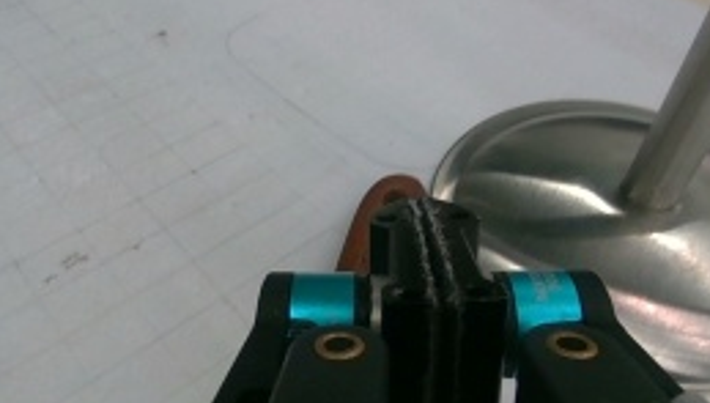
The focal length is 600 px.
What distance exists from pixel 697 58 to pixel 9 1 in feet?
1.091

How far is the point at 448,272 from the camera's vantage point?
0.257 ft

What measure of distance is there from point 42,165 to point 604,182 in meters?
0.220

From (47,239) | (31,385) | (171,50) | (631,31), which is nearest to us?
(31,385)

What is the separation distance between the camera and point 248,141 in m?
0.250

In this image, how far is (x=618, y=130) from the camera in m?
0.252

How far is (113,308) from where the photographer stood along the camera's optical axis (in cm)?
19.1

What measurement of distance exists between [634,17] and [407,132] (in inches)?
6.46

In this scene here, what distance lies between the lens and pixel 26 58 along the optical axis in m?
0.289

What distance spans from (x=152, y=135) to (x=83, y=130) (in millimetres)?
30

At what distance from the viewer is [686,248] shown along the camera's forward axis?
0.201 meters

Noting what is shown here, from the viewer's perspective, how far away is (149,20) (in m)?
0.315

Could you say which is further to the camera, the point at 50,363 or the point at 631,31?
the point at 631,31

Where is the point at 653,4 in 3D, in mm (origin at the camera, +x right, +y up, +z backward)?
(168, 111, -338)

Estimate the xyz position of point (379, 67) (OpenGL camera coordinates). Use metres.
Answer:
(0.012, 0.064, -0.289)

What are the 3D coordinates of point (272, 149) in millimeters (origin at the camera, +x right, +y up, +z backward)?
(-34, 21, -247)

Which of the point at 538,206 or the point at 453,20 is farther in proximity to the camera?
the point at 453,20

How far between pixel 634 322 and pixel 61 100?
24.8 centimetres

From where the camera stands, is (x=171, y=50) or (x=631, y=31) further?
(x=631, y=31)

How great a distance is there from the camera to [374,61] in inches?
11.50

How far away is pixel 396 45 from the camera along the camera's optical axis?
0.303 metres

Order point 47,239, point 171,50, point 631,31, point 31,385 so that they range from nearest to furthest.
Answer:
point 31,385
point 47,239
point 171,50
point 631,31

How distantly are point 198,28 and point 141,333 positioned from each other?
0.593ft
